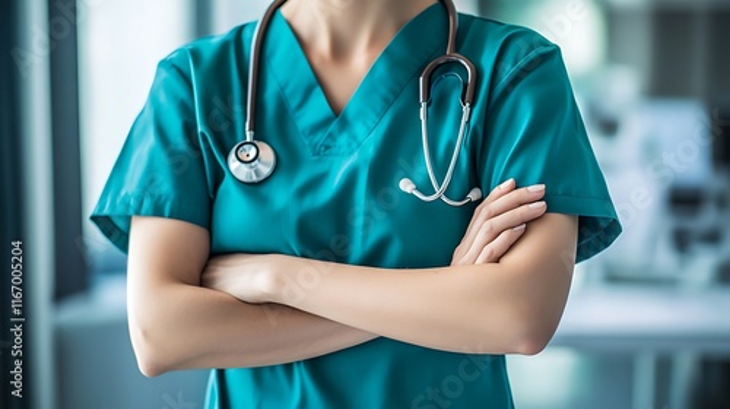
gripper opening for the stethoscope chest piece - 0.045 meters.
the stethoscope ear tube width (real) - 0.054 meters.
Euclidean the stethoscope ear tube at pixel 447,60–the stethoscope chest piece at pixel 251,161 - 0.212 meters.
